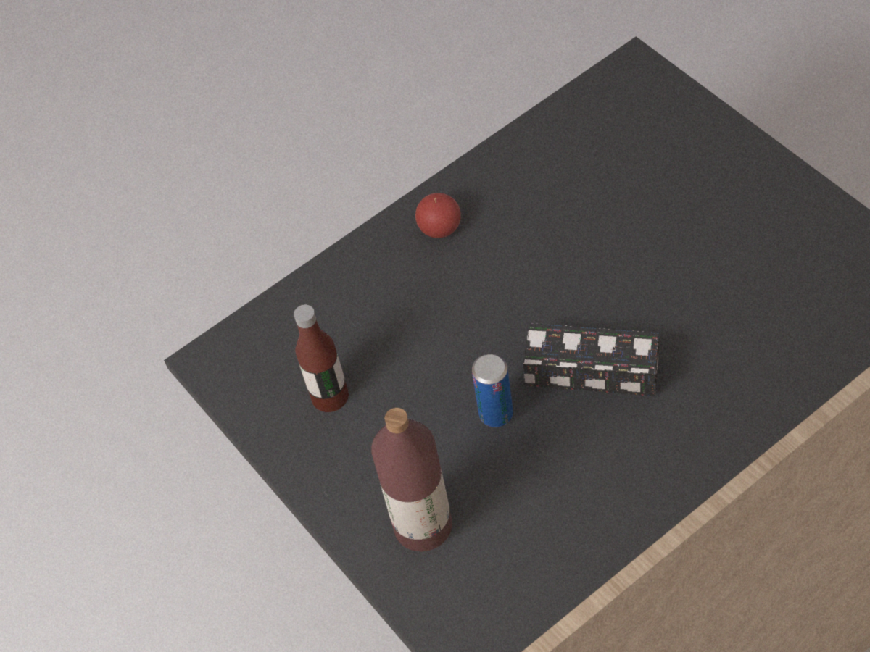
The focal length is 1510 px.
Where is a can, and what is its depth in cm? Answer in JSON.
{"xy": [492, 390], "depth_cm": 223.5}
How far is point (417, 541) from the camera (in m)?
2.196
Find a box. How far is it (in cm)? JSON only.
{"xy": [591, 359], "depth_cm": 230.3}
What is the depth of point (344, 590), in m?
2.926
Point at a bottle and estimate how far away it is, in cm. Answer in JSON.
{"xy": [319, 363], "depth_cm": 226.4}
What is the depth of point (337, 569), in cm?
295.3
